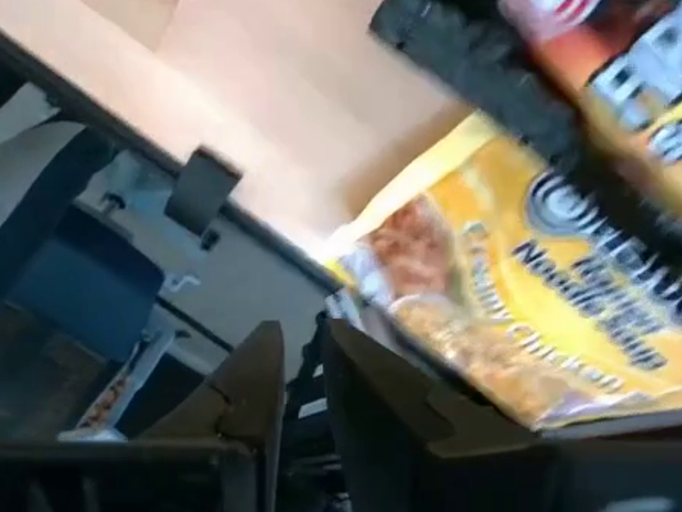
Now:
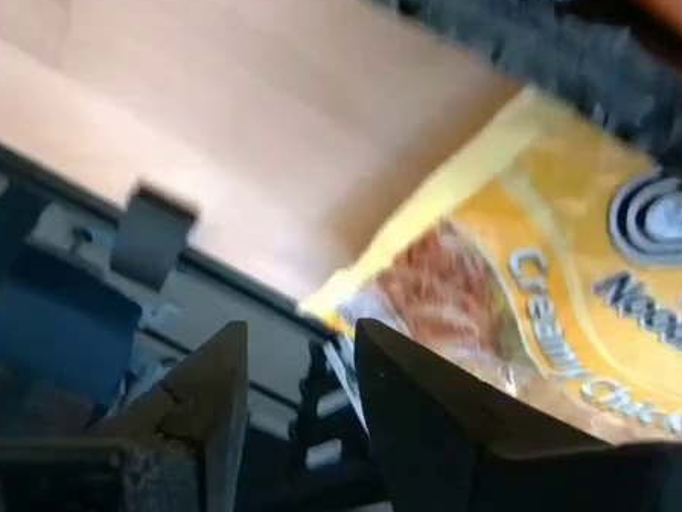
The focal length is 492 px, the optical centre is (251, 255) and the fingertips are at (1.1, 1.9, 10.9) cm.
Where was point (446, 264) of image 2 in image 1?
[419, 227]
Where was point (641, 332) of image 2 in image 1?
[545, 289]
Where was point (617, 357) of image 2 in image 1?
[530, 307]
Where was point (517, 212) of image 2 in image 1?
[469, 193]
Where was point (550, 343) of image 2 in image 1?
[485, 293]
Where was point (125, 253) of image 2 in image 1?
[180, 200]
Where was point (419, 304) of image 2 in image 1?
[397, 257]
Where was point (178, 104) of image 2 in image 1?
[239, 88]
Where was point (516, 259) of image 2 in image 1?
[468, 227]
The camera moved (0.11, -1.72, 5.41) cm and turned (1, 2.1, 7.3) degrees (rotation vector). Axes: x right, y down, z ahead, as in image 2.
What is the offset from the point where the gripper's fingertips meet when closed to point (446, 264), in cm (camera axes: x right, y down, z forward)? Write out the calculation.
Same point in image 1: (419, 227)
Lens distortion: small
Corrected for the turn = (419, 227) rotated by (-1, -2.1, -7.3) degrees = (395, 216)
Parallax in x = 395 − 446 = -51 px
Pixels from centre = 395 − 251 = 144 px
Depth = (focal length × move right − pixels from centre × move ahead) ÷ parallax = (492 × 0.11 − 144 × 5.41) ÷ (-51) = (54.12 − 779.04) ÷ (-51) = -724.92 ÷ (-51) = 14.2 cm
Right of the camera = (x − centre x) × depth ÷ focal length = (446 − 251) × 14.2 ÷ 492 = 5.6 cm
Down from the camera = (y − centre y) × depth ÷ focal length = (264 − 255) × 14.2 ÷ 492 = 0.3 cm
Offset = (right, down, depth) − fingertips = (5.6, 0.3, 14.2) − (1.1, 1.9, 10.9) = (4.5, -1.6, 3.3) cm
Between the fingers? no
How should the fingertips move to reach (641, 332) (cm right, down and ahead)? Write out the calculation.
Same point in image 1: (545, 289)
Lens distortion: small
Corrected for the turn = (545, 289) rotated by (-1, -2.1, -7.3) degrees = (524, 261)
Parallax in x = 524 − 641 = -117 px
Pixels from centre = 524 − 251 = 273 px
Depth = (focal length × move right − pixels from centre × move ahead) ÷ parallax = (492 × 0.11 − 273 × 5.41) ÷ (-117) = (54.12 − 1476.93) ÷ (-117) = -1422.81 ÷ (-117) = 12.2 cm
Right of the camera ≈ 9.8 cm
Down from the camera ≈ 2.0 cm
Offset = (right, down, depth) − fingertips = (9.8, 2.0, 12.2) − (1.1, 1.9, 10.9) = (8.7, 0.1, 1.3) cm
Between the fingers? no
